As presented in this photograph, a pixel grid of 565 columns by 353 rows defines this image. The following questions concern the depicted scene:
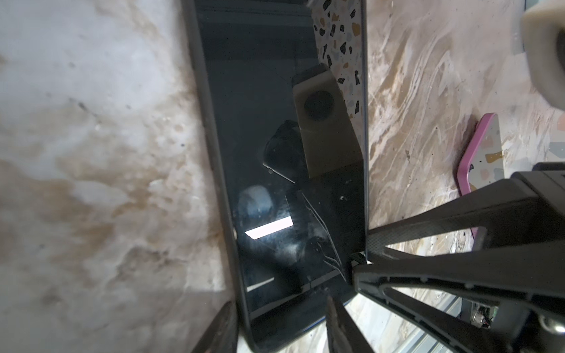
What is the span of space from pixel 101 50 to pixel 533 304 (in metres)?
0.154

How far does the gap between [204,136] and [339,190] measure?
71mm

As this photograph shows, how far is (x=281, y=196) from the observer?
0.099m

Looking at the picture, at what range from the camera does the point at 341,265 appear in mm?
120

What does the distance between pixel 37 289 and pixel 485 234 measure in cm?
17.3

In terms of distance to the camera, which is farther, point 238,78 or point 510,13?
point 510,13

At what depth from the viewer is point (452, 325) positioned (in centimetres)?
10.2

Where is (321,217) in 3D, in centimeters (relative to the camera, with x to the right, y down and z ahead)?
(1.9, 1.9, 11.1)

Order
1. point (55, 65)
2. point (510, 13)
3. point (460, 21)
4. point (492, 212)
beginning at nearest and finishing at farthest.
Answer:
point (55, 65) → point (492, 212) → point (460, 21) → point (510, 13)

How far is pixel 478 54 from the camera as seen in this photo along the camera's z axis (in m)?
0.196

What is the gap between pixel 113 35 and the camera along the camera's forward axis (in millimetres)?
65

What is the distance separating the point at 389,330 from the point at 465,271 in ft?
0.385

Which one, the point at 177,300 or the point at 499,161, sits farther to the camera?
the point at 499,161

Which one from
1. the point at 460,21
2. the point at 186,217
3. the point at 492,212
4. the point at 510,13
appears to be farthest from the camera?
the point at 510,13

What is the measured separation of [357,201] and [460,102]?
0.142 metres

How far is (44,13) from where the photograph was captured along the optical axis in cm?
5.8

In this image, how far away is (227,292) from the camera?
93 mm

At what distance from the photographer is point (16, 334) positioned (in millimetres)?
60

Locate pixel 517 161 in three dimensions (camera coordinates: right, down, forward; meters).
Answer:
(0.315, -0.018, 0.304)

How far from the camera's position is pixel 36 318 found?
0.203 feet

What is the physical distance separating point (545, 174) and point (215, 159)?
15.5 cm

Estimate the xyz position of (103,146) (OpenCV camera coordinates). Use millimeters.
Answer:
(-52, -8, 66)

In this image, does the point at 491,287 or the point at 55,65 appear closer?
the point at 55,65
